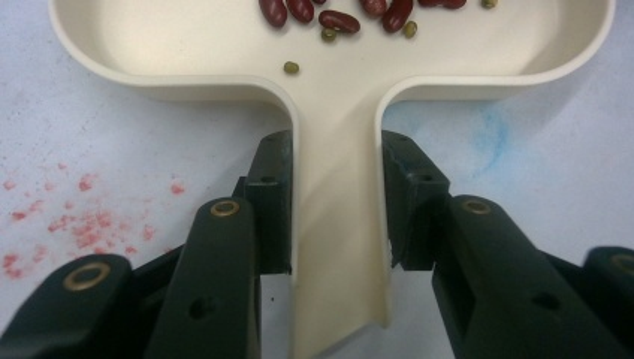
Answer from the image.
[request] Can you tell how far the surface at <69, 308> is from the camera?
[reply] 4.5 centimeters.
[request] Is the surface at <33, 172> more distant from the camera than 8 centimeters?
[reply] Yes.
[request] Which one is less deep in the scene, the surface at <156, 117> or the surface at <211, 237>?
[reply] The surface at <211, 237>.
